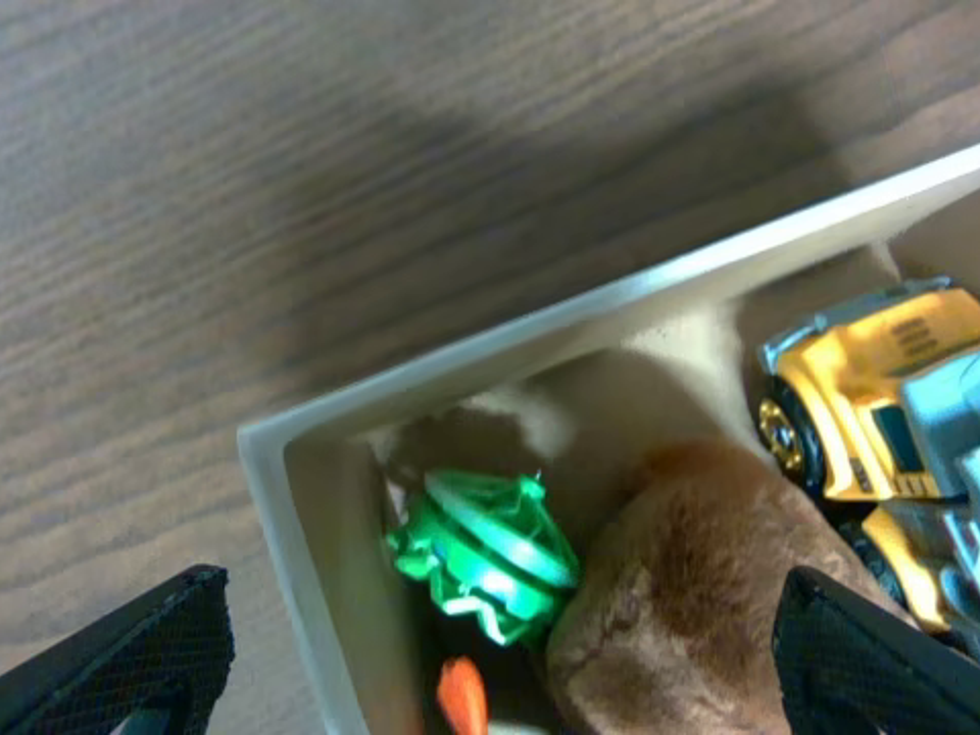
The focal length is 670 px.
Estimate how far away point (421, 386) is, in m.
0.13
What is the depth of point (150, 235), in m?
0.23
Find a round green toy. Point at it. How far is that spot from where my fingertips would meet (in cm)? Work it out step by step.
Where the fingertips would meet: pixel (487, 603), depth ~ 9.5 cm
Round green toy: pixel (480, 544), depth ~ 16.0 cm
Forward = object depth - fingertip depth = 16.0 - 9.5 = 6.5 cm
Right of the fingertips ~ -0.2 cm
Down from the fingertips ~ 0.9 cm
Straight-line distance = sqrt(forward**2 + right**2 + down**2) = sqrt(6.5**2 + (-0.2)**2 + 0.9**2) = 6.6 cm
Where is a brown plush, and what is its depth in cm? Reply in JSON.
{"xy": [658, 646], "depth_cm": 13.2}
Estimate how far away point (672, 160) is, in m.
0.22
